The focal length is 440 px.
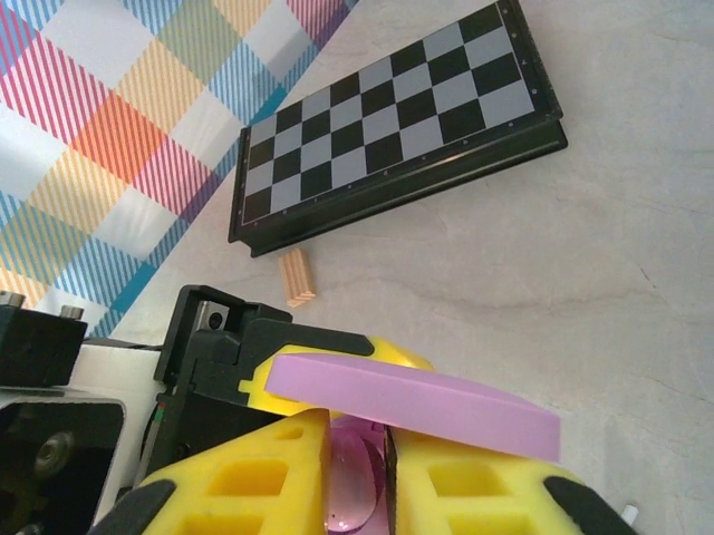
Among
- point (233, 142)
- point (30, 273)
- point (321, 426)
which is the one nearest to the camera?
point (321, 426)

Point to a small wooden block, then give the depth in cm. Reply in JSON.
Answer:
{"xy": [296, 278], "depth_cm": 46.1}

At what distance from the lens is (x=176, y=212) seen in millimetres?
669

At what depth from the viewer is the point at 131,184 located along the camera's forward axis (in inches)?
23.85

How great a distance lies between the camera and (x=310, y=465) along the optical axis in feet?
0.22

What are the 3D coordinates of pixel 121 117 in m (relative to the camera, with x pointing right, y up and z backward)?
(-0.299, 0.196, -0.563)

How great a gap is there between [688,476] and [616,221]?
7.06 inches

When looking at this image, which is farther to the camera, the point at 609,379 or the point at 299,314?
the point at 299,314

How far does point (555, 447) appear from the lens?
0.07 meters

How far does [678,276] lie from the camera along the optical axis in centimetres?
30.1

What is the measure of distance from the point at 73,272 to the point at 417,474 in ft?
2.20

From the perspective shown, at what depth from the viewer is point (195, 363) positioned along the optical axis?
0.436ft

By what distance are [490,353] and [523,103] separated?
0.712ft

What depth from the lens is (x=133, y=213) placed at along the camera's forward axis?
24.62 inches

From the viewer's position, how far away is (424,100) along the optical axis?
437 millimetres

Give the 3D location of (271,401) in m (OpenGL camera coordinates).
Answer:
(-0.022, -0.036, -0.120)

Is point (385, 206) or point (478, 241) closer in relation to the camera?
point (478, 241)

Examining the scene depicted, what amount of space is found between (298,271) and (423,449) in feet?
1.30
